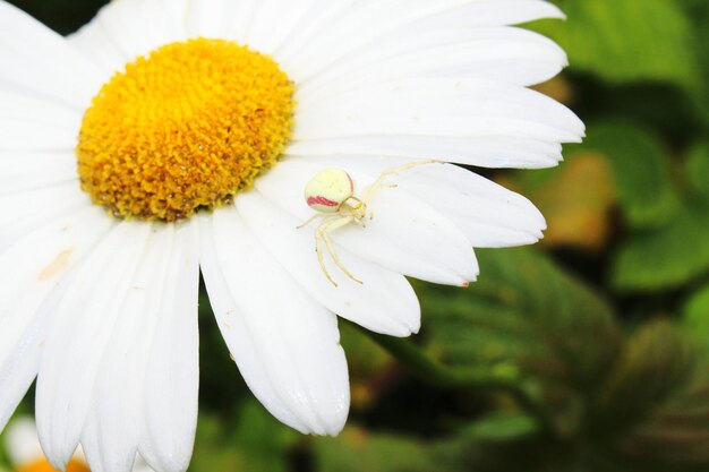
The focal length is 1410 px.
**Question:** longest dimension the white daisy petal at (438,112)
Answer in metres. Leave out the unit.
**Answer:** 0.029

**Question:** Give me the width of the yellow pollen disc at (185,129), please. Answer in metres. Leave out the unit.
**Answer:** 0.025

